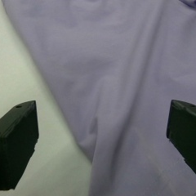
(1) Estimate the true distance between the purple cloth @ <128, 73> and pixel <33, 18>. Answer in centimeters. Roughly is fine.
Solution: approx. 13 centimeters
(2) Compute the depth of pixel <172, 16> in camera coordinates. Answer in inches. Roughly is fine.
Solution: approx. 8 inches
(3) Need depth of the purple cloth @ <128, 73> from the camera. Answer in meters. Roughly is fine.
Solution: approx. 0.17 meters
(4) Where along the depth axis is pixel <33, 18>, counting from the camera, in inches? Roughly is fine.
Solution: approx. 8 inches
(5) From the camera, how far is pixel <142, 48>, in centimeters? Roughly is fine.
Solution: approx. 19 centimeters
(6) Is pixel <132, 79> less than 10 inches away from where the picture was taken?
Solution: yes
